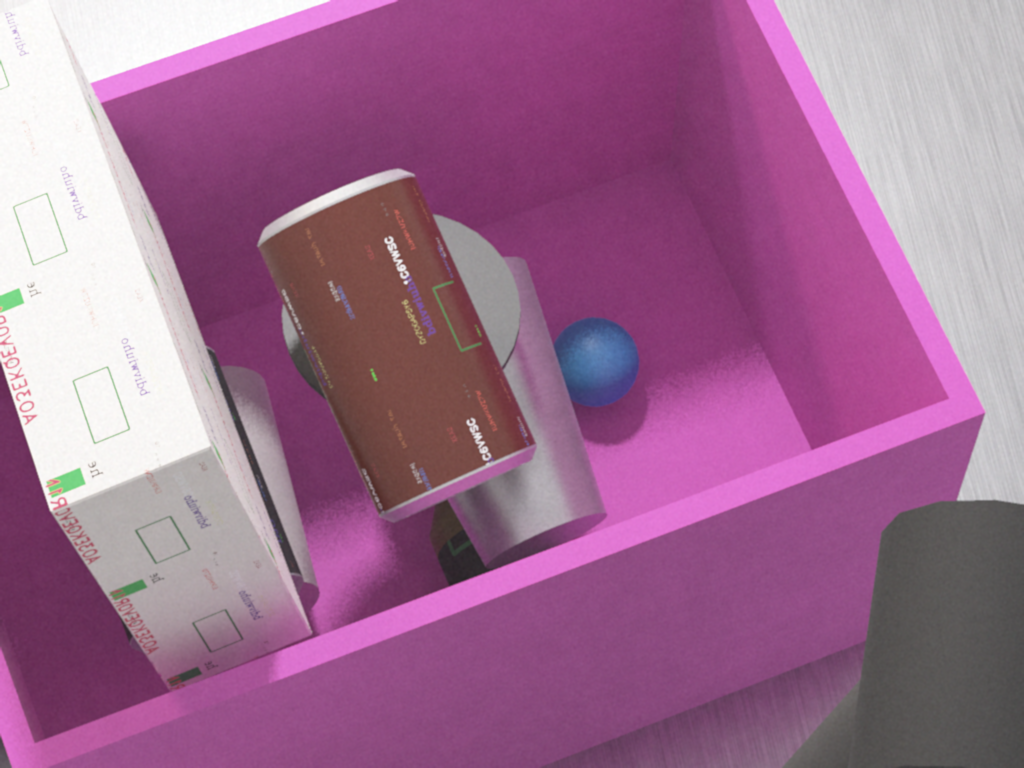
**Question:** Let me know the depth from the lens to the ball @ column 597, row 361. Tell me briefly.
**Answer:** Roughly 1.39 m from the viewpoint.

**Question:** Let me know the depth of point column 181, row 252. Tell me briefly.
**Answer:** Roughly 1.37 m from the viewpoint.

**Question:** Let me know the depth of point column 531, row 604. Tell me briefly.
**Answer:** Roughly 1.17 m from the viewpoint.

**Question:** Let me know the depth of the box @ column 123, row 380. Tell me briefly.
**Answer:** Roughly 1.07 m from the viewpoint.

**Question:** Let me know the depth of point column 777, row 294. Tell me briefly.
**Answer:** Roughly 1.37 m from the viewpoint.

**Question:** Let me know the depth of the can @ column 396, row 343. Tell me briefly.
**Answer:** Roughly 1.18 m from the viewpoint.

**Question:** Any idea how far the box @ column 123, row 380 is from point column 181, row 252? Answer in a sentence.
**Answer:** That's roughly 0.30 m.

